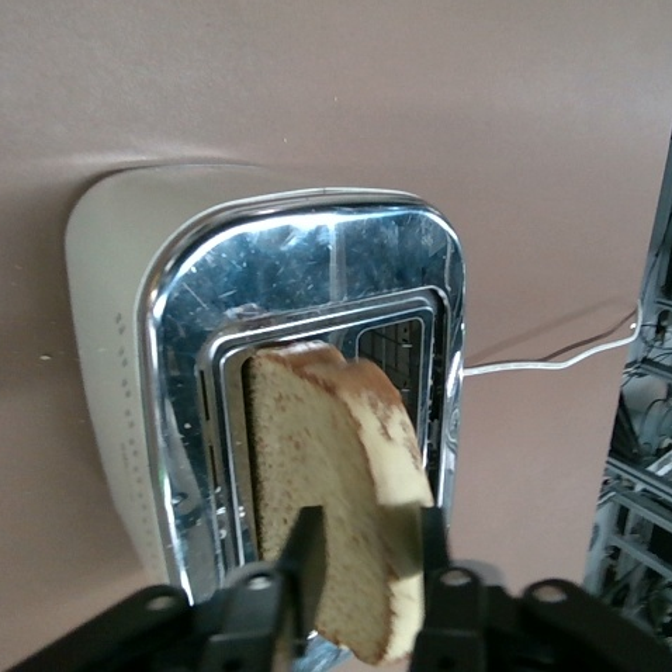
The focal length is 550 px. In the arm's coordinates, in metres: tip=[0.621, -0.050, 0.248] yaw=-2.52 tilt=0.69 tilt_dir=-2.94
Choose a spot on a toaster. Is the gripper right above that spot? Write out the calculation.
Toaster: at (110, 349)
Spot straight below the gripper: (367, 530)
Offset right in the picture ≈ -0.045 m
Offset up in the picture ≈ 0.036 m
Picture right, in the arm's axes = (cos(yaw), sin(yaw)) = (cos(-2.52), sin(-2.52)) = (-0.813, -0.582)
Picture up, in the arm's axes = (-sin(yaw), cos(yaw)) = (0.582, -0.813)
Move = offset right × picture right + offset up × picture up = -0.045 × (-0.813, -0.582) + 0.036 × (0.582, -0.813) = (0.058, -0.003) m
New position = tip + move = (0.621, -0.050) + (0.058, -0.003) = (0.679, -0.053) m
Distance to move = √(0.058² + (-0.003)²) = 0.058 m
Lined up (within 0.02 m)? 0.058 ≥ 0.02, so no
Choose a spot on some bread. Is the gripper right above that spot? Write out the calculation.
Bread: at (328, 461)
Spot straight below the gripper: (367, 530)
Offset right in the picture ≈ 0.000 m
Offset up in the picture ≈ 0.012 m
Picture right, in the arm's axes = (cos(yaw), sin(yaw)) = (cos(-2.52), sin(-2.52)) = (-0.813, -0.582)
Picture up, in the arm's axes = (-sin(yaw), cos(yaw)) = (0.582, -0.813)
Move = offset right × picture right + offset up × picture up = 0.000 × (-0.813, -0.582) + 0.012 × (0.582, -0.813) = (0.007, -0.010) m
New position = tip + move = (0.621, -0.050) + (0.007, -0.010) = (0.628, -0.060) m
Distance to move = √(0.007² + (-0.010)²) = 0.012 m
Lined up (within 0.02 m)? 0.012 < 0.02, so yes
